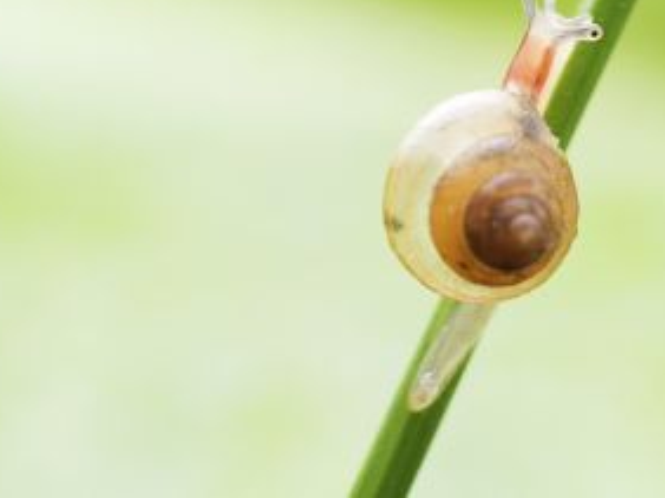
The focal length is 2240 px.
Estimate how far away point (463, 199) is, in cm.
13.4
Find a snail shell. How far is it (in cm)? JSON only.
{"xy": [482, 199], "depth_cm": 13.3}
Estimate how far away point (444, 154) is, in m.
0.137
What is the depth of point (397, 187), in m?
0.138
